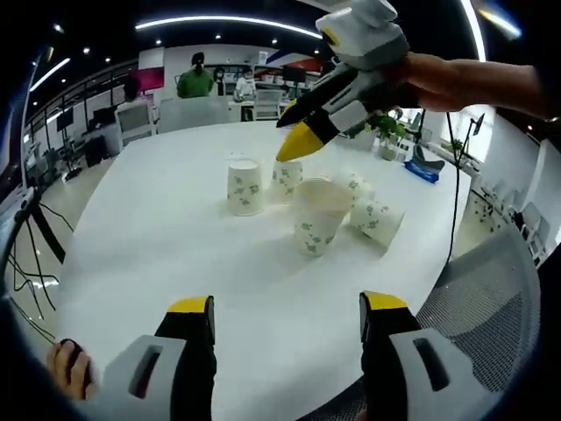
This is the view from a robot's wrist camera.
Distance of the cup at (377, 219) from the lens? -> 27.2 cm.
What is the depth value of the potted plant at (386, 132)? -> 70.1 cm.
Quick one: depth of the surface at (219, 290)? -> 20.4 cm.
